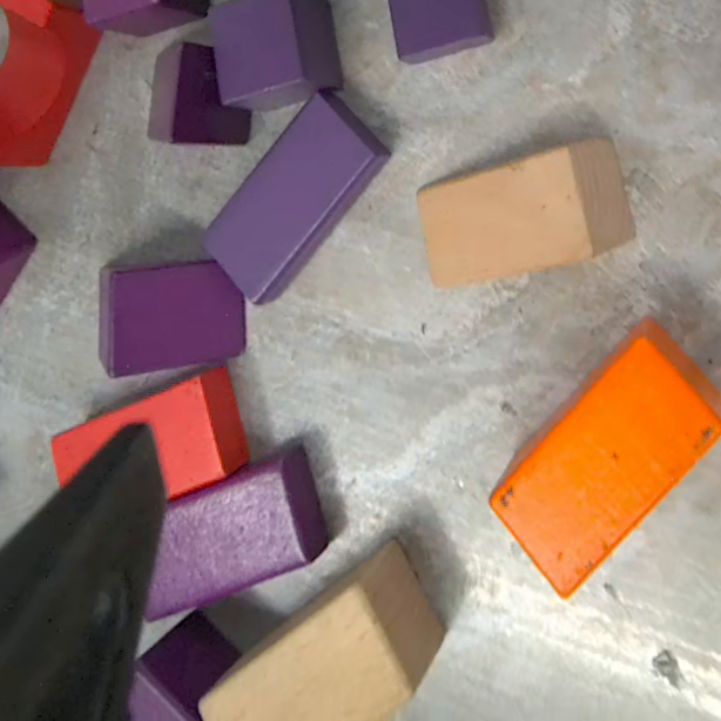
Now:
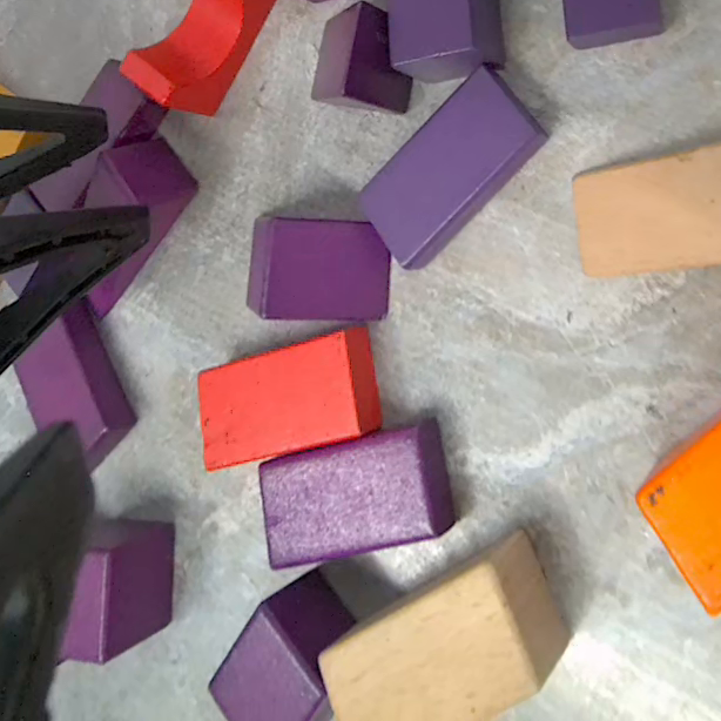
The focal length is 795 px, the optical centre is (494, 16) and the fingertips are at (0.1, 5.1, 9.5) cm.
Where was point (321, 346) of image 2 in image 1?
[180, 391]
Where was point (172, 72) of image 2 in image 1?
out of view
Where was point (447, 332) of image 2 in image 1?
[307, 359]
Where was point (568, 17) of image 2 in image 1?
[399, 35]
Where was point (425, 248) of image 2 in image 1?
[276, 280]
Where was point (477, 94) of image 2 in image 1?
[315, 120]
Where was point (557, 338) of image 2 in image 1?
[413, 351]
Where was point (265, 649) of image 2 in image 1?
[145, 706]
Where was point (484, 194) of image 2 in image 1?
[330, 219]
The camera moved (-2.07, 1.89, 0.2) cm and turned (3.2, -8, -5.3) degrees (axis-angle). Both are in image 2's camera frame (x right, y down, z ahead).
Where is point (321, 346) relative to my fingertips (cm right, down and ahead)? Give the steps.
Match in image 1: (180, 391)
Lens distortion: small
Corrected for the turn = (180, 391) rotated by (-3.2, 8, 5.3) degrees = (262, 402)
Shift in x = 262 − 321 = -59 px
Pixels from centre = 262 − 494 = -232 px
Depth = (focal length × move right − pixels from centre × move ahead) ÷ shift = (795 × (-2.07) − (-232) × 0.2) ÷ (-59) = (-1645.65 − (-46.4)) ÷ (-59) = -1599.25 ÷ (-59) = 27.1 cm
Right of the camera ≈ -5.9 cm
Down from the camera ≈ 10.5 cm
Offset = (right, down, depth) − fingertips = (-5.9, 10.5, 27.1) − (0.1, 5.1, 9.5) = (-6.0, 5.4, 17.6) cm
Between the fingers? no
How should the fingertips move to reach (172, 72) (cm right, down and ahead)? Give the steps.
Match in image 1: out of view, so can't triangulate
Estimated depth ≈ 30.1 cm
Right of the camera = (x − centre x) × depth ÷ focal length = (172 − 494) × 30.1 ÷ 795 = -12.2 cm
Down from the camera = (y − centre y) × depth ÷ focal length = (72 − 16) × 30.1 ÷ 795 = 2.1 cm
Offset = (right, down, depth) − fingertips = (-12.2, 2.1, 30.1) − (0.1, 5.1, 9.5) = (-12.3, -3.0, 20.6) cm
Between the fingers? no
